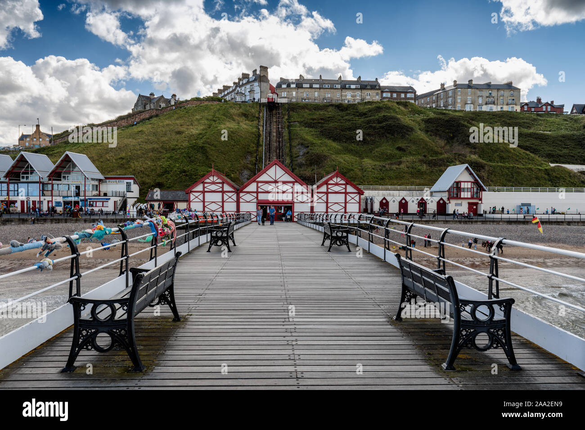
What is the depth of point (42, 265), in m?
4.365
